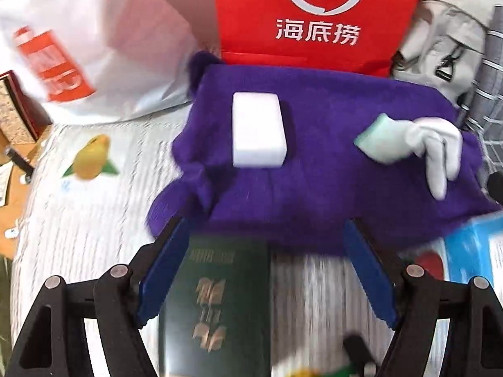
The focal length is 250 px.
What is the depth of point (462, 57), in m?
0.26
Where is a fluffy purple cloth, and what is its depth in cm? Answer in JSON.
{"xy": [324, 156], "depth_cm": 27.0}
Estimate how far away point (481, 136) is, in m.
0.26
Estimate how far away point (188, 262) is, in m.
0.15
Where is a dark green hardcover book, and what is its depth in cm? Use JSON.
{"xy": [218, 312], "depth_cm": 13.7}
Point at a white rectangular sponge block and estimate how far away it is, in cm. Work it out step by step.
Pixel: (258, 129)
Edges: (232, 130), (284, 130)
Size in the image = 284 − 232 = 52 px
True size ≈ 5.1 cm
Distance from the camera = focal length × true size / size in the image = 250 × 5.1 / 52 = 24.5 cm
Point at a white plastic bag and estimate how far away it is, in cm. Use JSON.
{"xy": [79, 13], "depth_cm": 13.2}
